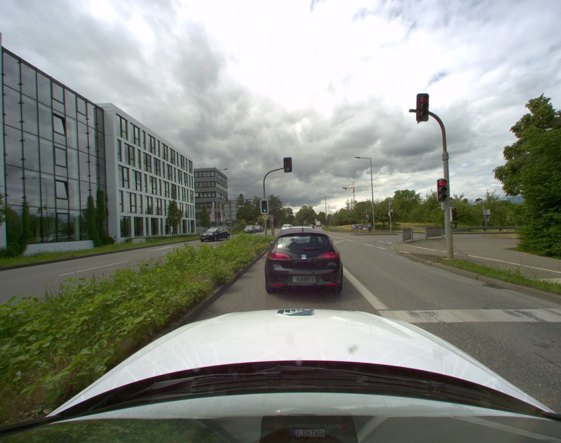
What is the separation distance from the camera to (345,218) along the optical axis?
76.0m

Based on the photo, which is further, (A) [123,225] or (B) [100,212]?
(A) [123,225]

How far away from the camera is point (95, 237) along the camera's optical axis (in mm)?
29277

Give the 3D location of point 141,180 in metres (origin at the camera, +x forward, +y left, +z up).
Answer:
(37.18, 21.91, 6.43)

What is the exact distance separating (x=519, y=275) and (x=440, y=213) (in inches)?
1736

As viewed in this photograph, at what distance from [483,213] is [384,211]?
22.6 metres

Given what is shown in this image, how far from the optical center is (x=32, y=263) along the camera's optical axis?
414 inches

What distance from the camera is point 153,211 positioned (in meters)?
39.9

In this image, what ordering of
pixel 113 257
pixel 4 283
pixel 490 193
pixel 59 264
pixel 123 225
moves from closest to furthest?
pixel 4 283
pixel 59 264
pixel 113 257
pixel 123 225
pixel 490 193

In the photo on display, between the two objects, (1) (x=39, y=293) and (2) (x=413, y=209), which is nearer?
(1) (x=39, y=293)

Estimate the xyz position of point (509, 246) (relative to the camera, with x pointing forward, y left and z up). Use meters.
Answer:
(12.09, -13.01, -1.41)

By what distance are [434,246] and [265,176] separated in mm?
12927

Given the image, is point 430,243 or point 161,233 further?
point 161,233

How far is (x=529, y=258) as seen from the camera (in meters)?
8.50

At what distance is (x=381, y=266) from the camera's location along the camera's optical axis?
7.80m

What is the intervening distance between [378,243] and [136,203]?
35.1 metres

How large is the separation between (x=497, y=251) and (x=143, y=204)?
42.2 m

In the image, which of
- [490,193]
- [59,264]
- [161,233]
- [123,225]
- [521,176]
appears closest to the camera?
[521,176]

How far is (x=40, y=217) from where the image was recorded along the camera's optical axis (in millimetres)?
28038

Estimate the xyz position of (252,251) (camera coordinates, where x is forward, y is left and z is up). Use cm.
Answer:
(1041, 125, -138)

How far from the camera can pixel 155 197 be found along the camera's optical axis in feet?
133

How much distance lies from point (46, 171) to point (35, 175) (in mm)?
5815

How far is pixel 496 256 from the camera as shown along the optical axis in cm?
906
